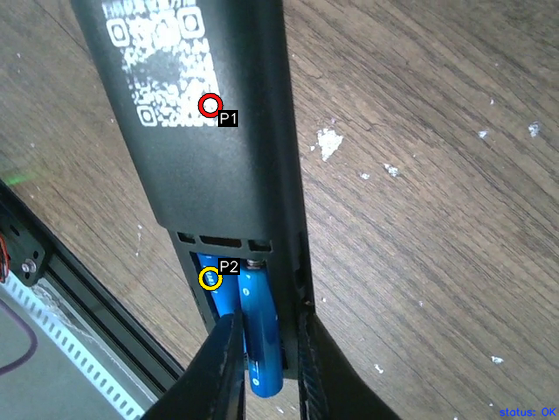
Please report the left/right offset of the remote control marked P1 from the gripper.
My estimate is 1.3 cm left.
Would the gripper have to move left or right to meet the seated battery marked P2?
Left, that's it.
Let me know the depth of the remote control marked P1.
About 6.0 cm from the camera.
